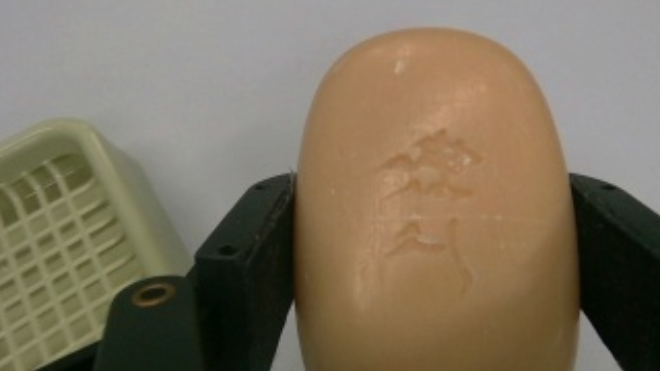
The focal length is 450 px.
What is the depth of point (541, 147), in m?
0.081
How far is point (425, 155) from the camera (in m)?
0.077
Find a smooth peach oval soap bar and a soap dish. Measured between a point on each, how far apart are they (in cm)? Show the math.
Smooth peach oval soap bar: at (438, 277), depth ≈ 7.2 cm
Soap dish: at (60, 233), depth ≈ 17.2 cm
Gap across the image ≈ 13.4 cm
Depth gap = 17.2 − 7.2 = 10.0 cm
Total distance = √(gap across the image² + depth gap²) = √(13.4² + 10.0²) = 16.7 cm
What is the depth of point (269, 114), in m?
0.214
